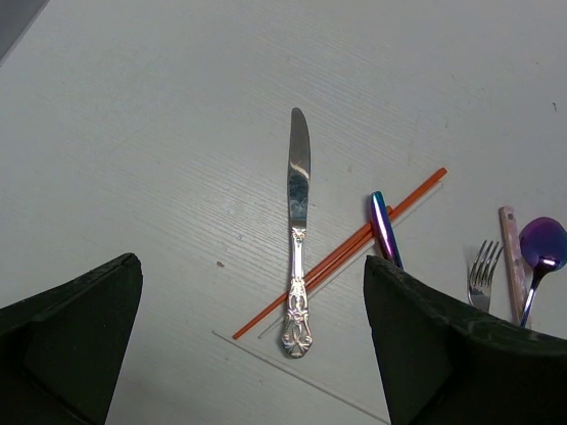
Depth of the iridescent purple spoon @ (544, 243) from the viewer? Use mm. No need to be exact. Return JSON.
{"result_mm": 386}
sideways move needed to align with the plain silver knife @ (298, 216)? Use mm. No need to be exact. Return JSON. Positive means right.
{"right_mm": 35}
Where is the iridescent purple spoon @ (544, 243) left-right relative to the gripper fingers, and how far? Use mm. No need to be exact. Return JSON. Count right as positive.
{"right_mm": 275}
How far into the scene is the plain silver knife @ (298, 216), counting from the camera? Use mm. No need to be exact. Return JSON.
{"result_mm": 367}
